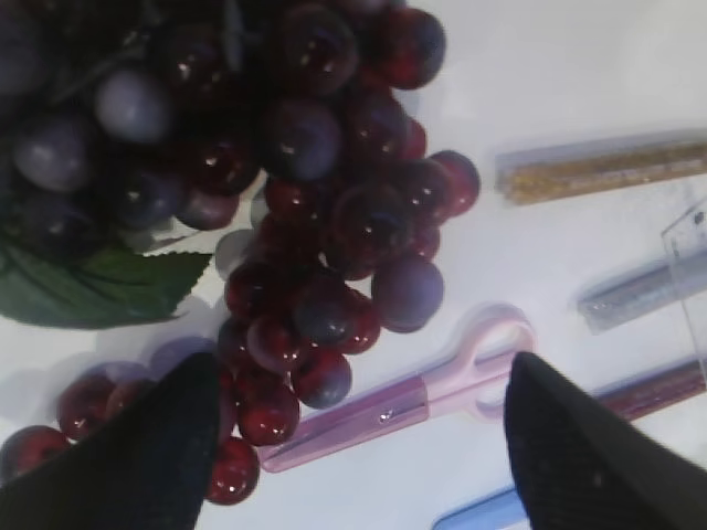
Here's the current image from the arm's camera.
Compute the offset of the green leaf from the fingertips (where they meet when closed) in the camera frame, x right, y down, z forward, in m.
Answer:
(-0.057, -0.019, 0.017)
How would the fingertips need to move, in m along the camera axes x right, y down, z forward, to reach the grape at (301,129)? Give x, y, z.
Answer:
(-0.013, -0.055, -0.014)
